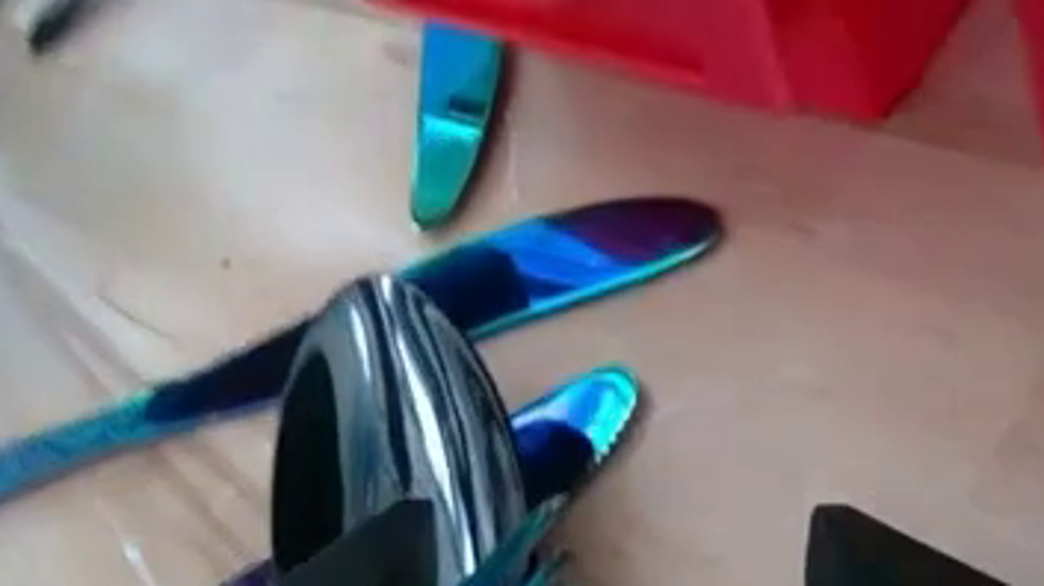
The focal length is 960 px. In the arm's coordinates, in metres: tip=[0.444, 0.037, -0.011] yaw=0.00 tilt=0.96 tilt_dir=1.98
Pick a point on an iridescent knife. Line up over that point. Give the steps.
Iridescent knife: at (581, 253)
Spot straight below the gripper: (674, 569)
Error right in the image ≈ -0.012 m
Error up in the image ≈ 0.051 m
Image right, in the arm's axes = (cos(yaw), sin(yaw)) = (cos(0.00), sin(0.00)) = (1.000, 0.000)
Image up, in the arm's axes = (-sin(yaw), cos(yaw)) = (0.000, 1.000)
Move = error right * image right + error up * image up = -0.012 * (1.000, 0.000) + 0.051 * (0.000, 1.000) = (-0.012, 0.051) m
Target = tip + move = (0.444, 0.037) + (-0.012, 0.051) = (0.432, 0.088) m
Distance to move = sqrt((-0.012)^2 + 0.051^2) = 0.052 m
Lined up to begin with (within 0.02 m)? 0.052 >= 0.02, so no
